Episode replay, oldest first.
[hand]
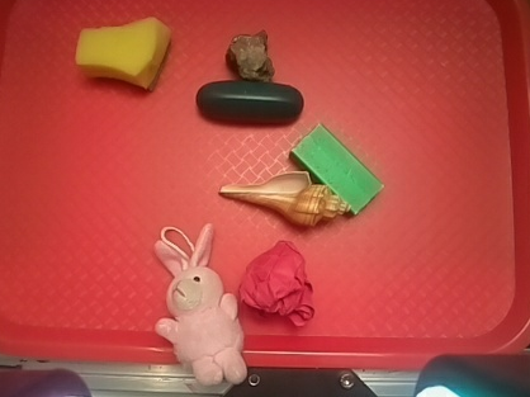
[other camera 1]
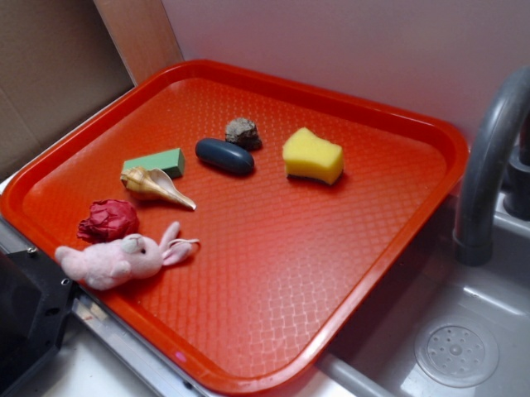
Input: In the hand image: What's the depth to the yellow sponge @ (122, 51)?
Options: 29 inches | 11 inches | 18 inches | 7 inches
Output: 11 inches
